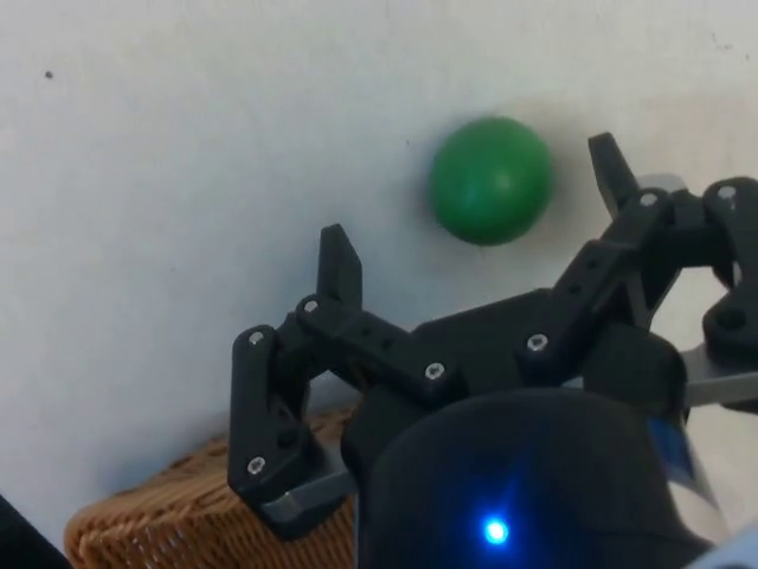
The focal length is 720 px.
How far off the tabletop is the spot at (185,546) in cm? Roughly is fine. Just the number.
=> 3
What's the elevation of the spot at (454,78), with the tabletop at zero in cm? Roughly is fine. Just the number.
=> 0
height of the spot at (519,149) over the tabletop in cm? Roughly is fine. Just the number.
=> 3
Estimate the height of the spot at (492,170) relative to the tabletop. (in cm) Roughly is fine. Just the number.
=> 4
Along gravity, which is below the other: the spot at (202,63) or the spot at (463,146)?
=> spot at (202,63)
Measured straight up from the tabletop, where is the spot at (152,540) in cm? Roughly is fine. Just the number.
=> 3
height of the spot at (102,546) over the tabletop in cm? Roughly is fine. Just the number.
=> 5
